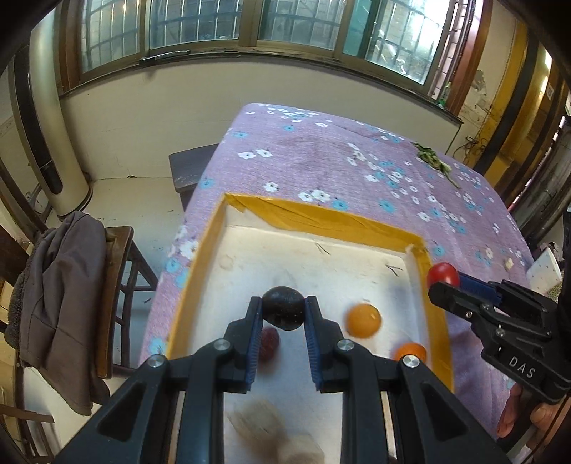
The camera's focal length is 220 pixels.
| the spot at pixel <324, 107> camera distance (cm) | 101 |
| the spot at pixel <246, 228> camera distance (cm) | 23 |
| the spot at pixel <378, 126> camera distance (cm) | 106 |
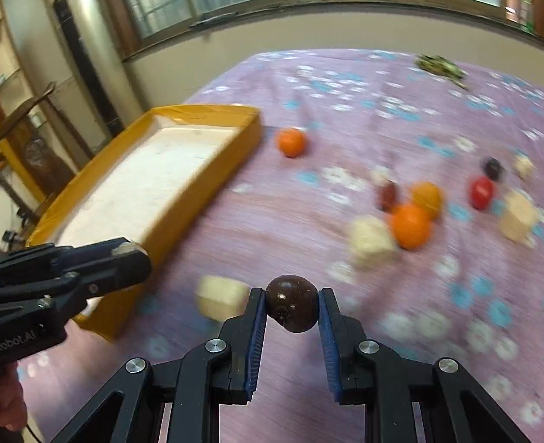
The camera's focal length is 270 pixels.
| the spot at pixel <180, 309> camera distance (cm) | 20 |
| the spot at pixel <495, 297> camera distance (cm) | 14 |
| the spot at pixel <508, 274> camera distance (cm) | 15 |
